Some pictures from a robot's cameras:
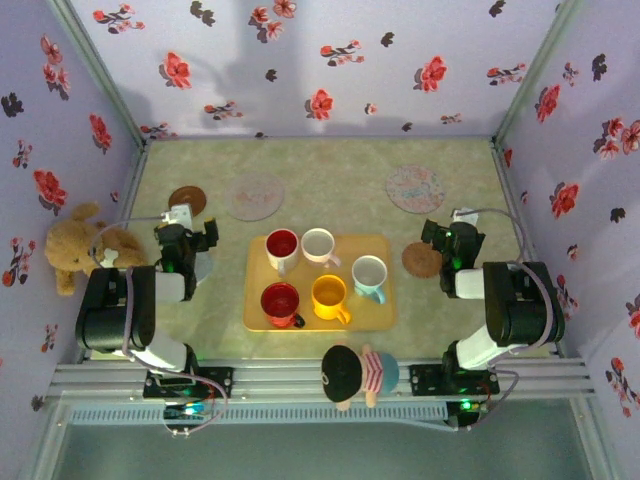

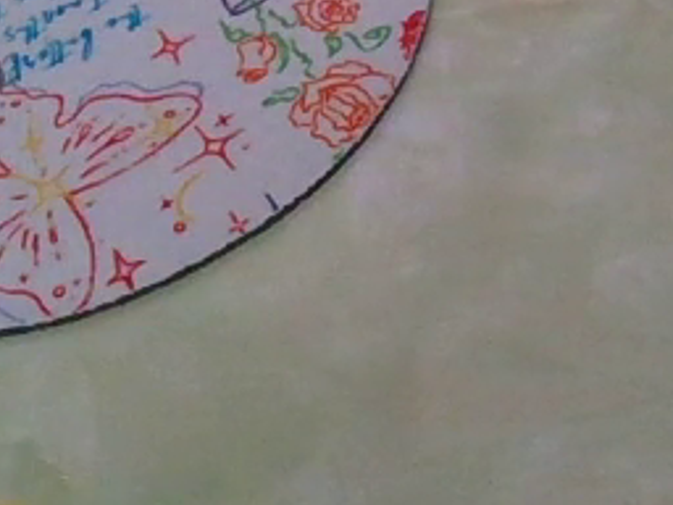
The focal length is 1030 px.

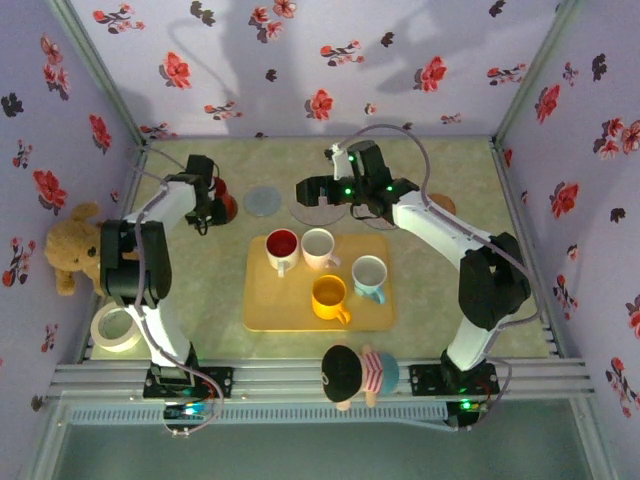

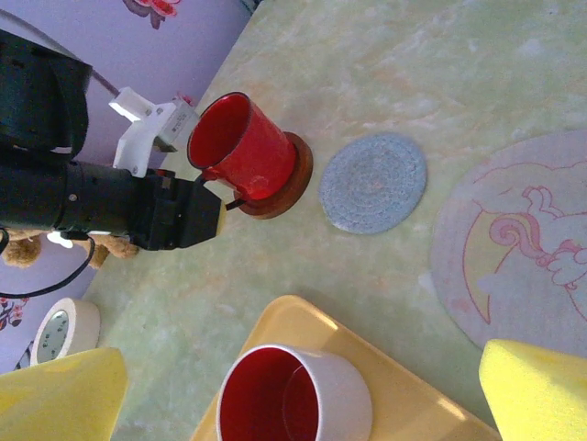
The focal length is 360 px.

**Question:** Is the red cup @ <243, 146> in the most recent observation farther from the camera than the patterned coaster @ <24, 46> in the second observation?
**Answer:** Yep

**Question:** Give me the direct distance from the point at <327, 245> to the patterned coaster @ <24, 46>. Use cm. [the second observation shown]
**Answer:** 8.8

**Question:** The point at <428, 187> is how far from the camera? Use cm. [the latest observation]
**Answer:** 31.1

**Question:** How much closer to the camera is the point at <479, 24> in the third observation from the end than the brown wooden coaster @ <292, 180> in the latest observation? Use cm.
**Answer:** 17.9

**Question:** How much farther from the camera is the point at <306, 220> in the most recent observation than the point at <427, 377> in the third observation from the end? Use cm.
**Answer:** 20.4

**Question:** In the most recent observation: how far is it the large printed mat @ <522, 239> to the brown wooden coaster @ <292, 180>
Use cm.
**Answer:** 22.2

